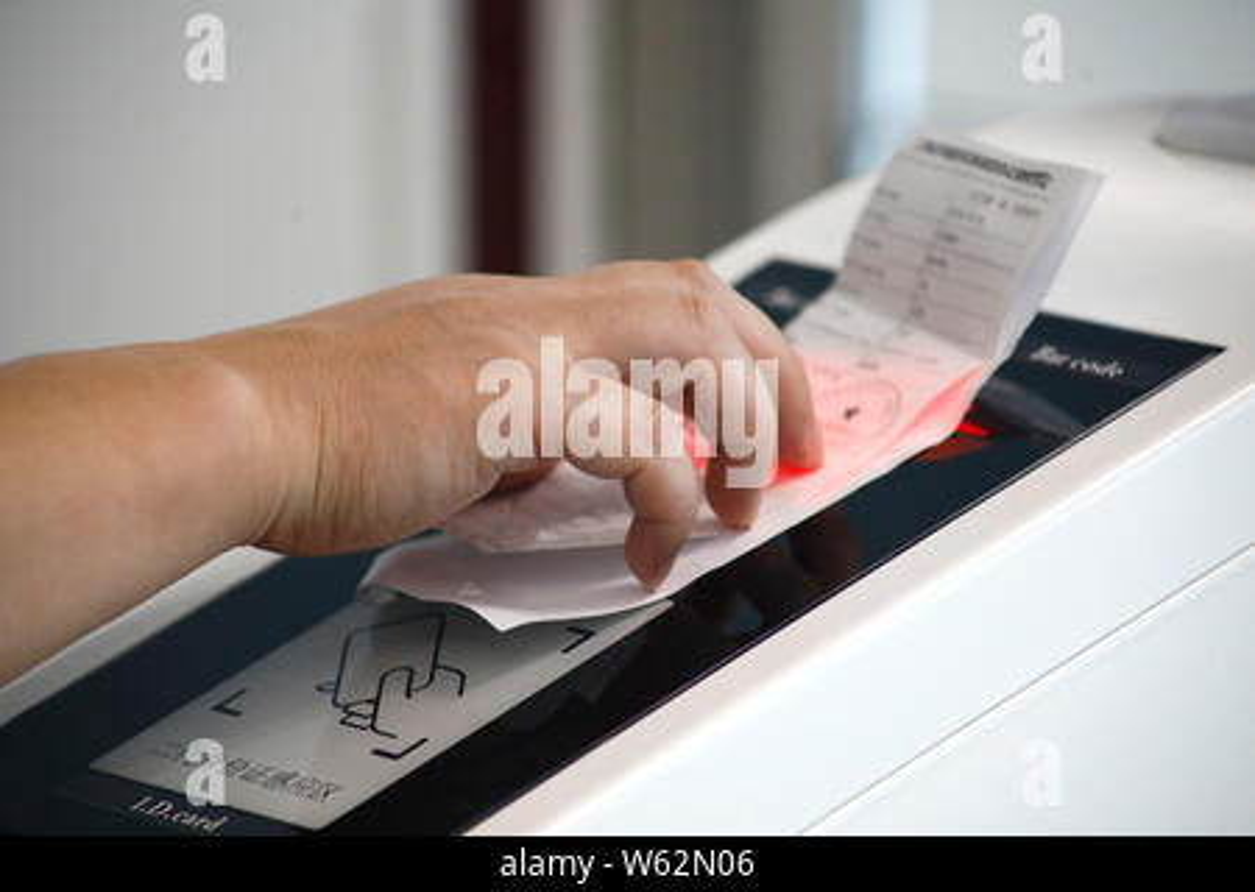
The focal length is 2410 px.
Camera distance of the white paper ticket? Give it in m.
Approximately 0.592m

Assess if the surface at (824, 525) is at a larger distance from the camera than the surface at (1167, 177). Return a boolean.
False

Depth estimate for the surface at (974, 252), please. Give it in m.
Approximately 0.581m

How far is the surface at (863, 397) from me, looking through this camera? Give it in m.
Approximately 0.581m

